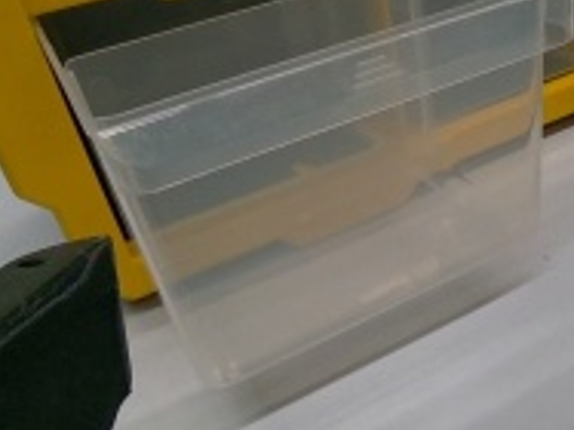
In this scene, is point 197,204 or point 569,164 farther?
point 569,164

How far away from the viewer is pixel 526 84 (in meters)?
0.176

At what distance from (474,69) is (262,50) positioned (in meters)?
0.082

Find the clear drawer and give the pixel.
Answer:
(326, 198)

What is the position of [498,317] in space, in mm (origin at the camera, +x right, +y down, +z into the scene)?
(70, 34, 213)

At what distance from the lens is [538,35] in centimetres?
15.6

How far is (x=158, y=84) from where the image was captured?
207 mm

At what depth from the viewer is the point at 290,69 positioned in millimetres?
143

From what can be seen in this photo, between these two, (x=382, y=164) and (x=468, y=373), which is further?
(x=468, y=373)

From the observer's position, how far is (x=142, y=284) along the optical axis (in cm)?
25.4

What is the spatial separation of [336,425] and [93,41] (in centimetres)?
14.4

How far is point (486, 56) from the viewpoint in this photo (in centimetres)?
15.3

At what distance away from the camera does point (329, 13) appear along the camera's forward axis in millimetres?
218

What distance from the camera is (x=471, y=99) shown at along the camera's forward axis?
0.172 meters

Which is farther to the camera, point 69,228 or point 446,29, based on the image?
point 69,228

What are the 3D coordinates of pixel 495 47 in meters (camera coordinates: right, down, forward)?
(0.049, -0.039, 0.153)

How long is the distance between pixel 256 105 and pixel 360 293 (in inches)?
2.75

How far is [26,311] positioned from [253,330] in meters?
0.103
